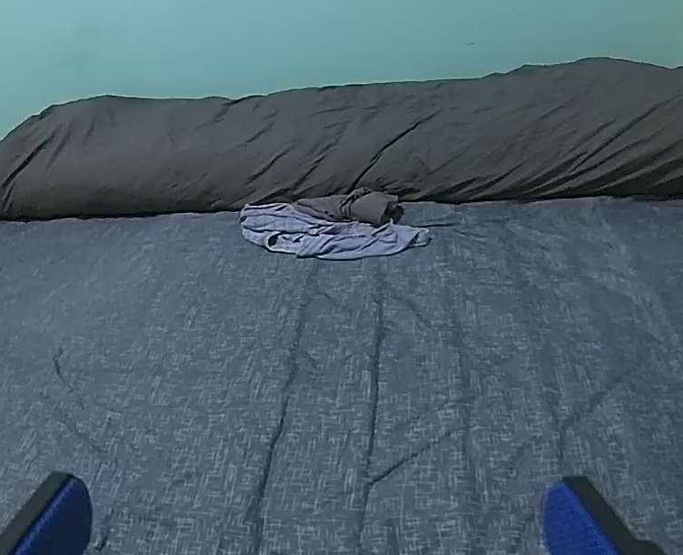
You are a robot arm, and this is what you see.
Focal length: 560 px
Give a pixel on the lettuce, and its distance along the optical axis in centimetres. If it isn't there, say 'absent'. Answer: absent
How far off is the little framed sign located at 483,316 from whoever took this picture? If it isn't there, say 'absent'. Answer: absent
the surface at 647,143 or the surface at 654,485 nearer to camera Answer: That would be the surface at 654,485.
